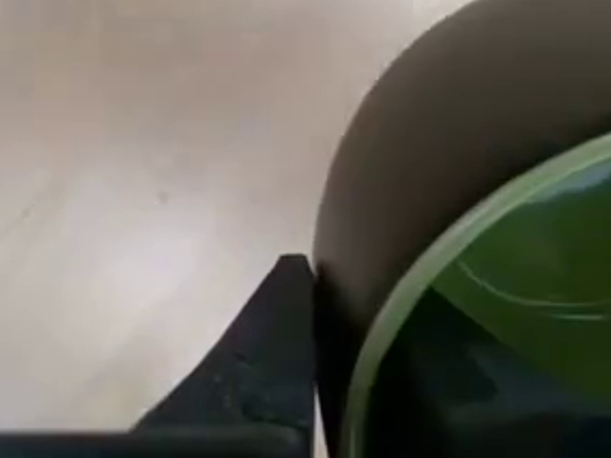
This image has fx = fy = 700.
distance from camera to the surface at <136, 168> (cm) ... 18.3
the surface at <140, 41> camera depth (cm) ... 17.2
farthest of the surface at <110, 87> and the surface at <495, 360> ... surface at <110, 87>
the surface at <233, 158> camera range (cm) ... 19.2
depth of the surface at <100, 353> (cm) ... 19.6
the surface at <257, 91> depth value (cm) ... 18.8
